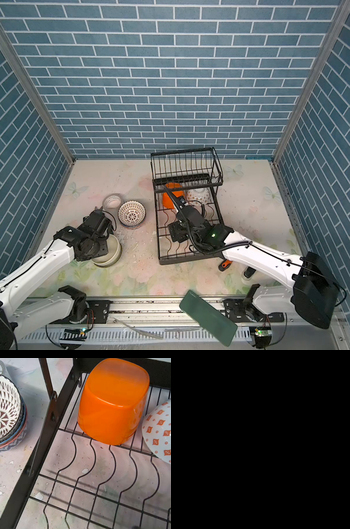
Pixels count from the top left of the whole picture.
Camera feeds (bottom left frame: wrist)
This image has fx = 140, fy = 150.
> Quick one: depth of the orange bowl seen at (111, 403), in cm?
I'd say 20.0 cm.
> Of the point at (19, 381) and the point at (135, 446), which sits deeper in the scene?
It's the point at (19, 381).
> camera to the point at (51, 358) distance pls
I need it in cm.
Somewhere near 39.4 cm.
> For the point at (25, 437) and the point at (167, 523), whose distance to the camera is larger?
The point at (25, 437).
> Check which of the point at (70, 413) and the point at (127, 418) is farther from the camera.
I'd go with the point at (70, 413).
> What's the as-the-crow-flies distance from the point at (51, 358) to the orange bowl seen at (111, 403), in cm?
About 28.6 cm apart.
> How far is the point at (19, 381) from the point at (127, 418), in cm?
About 29.7 cm, straight-line.
